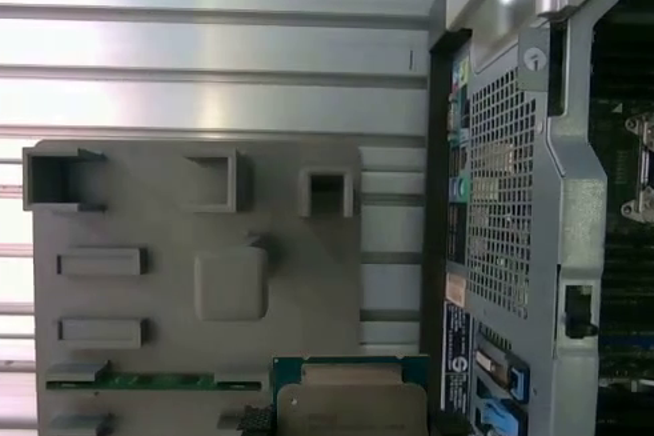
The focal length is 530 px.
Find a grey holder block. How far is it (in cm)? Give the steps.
Pixel: (76, 334)
Endpoints: (59, 334), (143, 334)
Size in pixels = 143 − 59 = 84 px
Real size ≈ 5.5 cm
Distance from the camera = focal length × real size ÷ size in pixels = 530 × 5.5 ÷ 84 = 34.7 cm
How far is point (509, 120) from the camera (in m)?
0.243
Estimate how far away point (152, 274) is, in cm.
34.8
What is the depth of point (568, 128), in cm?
20.5
